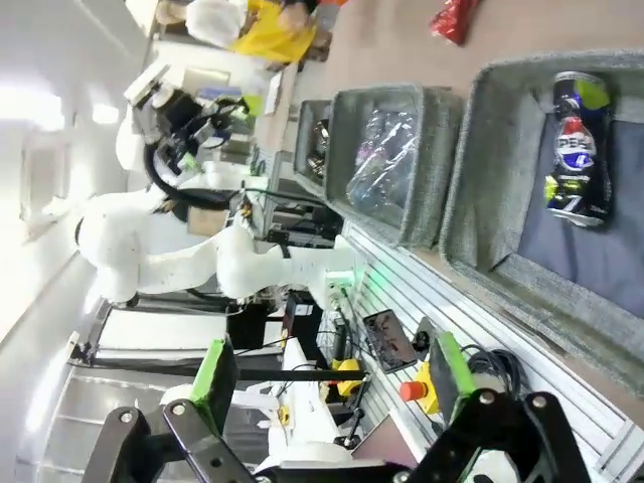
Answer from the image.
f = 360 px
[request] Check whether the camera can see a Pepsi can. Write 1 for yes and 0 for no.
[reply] 1
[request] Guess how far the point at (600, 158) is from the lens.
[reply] 23.6cm
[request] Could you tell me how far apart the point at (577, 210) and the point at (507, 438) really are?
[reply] 23.7cm
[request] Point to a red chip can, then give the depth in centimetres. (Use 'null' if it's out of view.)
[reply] null
